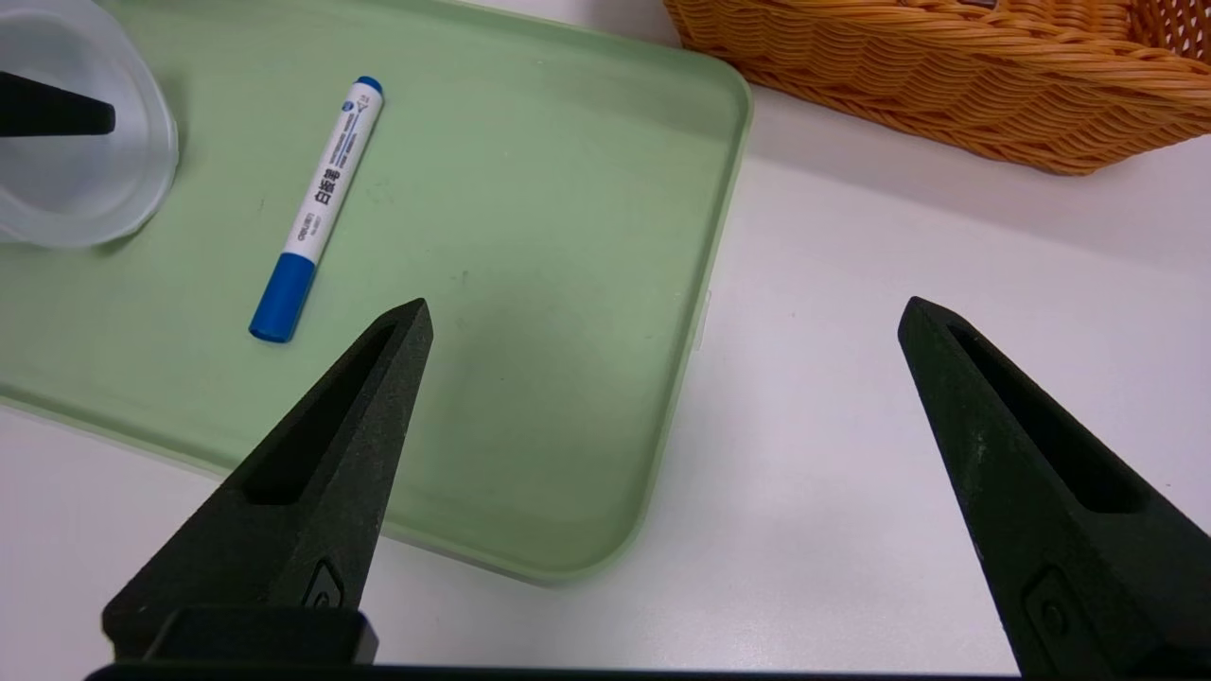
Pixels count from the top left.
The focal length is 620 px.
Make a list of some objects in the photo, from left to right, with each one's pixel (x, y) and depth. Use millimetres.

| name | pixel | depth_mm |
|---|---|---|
| white plastic bowl | [56, 191] | 261 |
| blue and white marker | [275, 318] | 265 |
| green tray | [555, 196] | 305 |
| brown wicker basket | [1077, 87] | 241 |

